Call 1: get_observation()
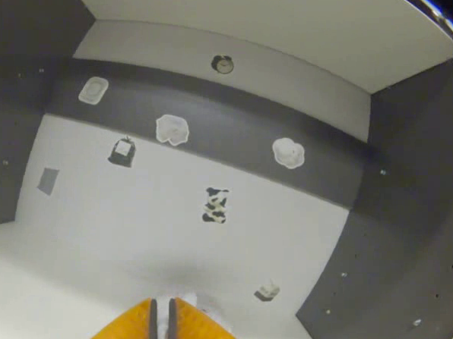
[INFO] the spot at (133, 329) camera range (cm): 8.6
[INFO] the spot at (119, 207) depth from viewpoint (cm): 31.8
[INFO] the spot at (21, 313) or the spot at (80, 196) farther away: spot at (80, 196)
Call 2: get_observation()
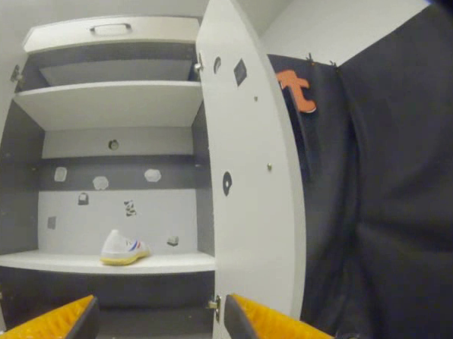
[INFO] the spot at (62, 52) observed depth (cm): 49.5
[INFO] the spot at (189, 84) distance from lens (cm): 56.7
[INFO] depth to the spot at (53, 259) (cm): 40.4
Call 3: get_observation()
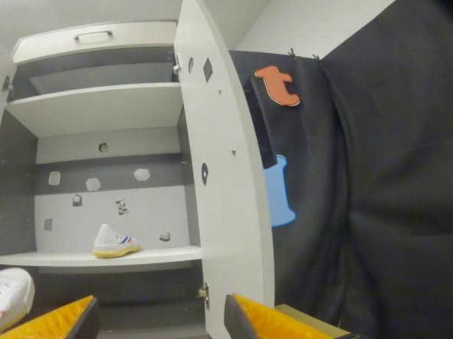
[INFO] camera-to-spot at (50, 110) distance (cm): 53.5
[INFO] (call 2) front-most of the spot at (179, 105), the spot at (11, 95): spot at (11, 95)
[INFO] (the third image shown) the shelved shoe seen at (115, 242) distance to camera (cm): 42.6
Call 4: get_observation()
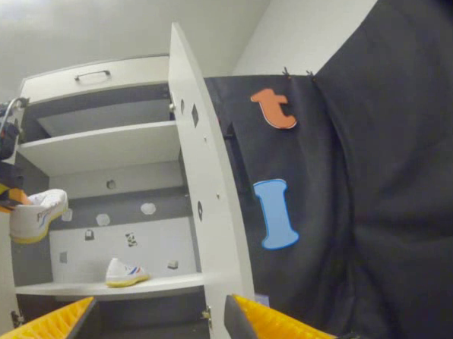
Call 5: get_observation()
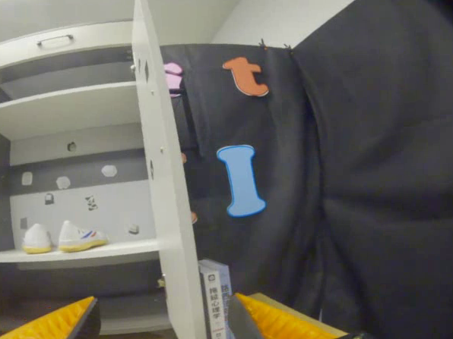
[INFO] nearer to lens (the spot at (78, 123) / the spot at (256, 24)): spot at (78, 123)
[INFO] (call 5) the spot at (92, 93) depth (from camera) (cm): 55.8
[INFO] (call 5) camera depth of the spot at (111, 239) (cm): 68.0
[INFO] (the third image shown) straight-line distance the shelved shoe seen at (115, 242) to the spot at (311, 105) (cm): 108.7
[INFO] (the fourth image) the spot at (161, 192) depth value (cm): 82.5
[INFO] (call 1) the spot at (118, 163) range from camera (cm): 32.0
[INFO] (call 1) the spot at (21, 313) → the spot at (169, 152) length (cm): 28.4
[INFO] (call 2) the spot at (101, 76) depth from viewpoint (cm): 66.3
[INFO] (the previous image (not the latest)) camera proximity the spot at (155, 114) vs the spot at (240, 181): spot at (155, 114)
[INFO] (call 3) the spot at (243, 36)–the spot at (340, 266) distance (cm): 246.1
